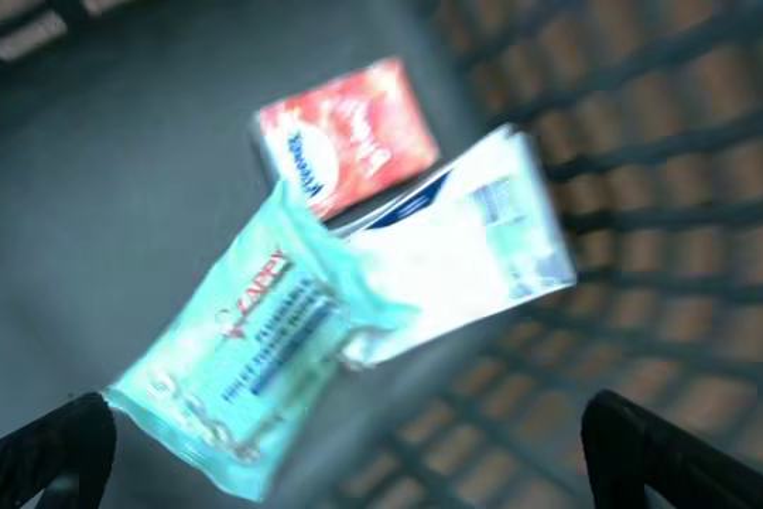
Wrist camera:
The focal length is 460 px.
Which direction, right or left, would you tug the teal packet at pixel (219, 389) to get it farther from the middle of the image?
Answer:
left
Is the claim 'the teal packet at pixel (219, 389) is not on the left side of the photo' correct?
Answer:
no
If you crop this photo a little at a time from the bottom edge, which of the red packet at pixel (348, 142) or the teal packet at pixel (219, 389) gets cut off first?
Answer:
the teal packet
